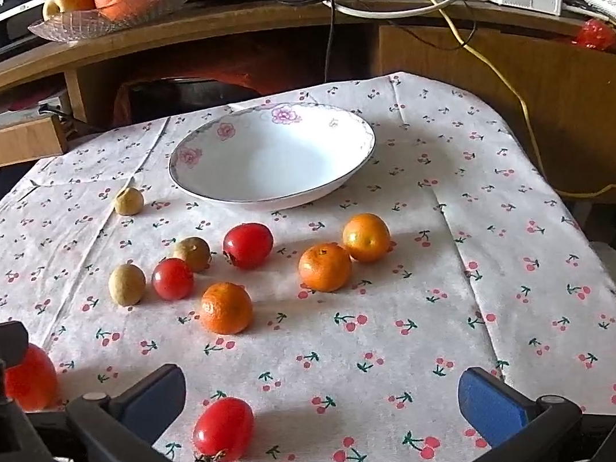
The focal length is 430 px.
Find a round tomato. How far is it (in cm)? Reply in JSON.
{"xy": [222, 433], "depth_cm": 18.9}
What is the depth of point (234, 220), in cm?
34.4
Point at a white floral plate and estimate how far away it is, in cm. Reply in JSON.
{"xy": [267, 157], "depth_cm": 40.3}
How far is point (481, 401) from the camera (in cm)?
11.8
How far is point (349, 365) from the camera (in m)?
0.236
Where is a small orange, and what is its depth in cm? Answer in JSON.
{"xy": [324, 267], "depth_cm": 26.4}
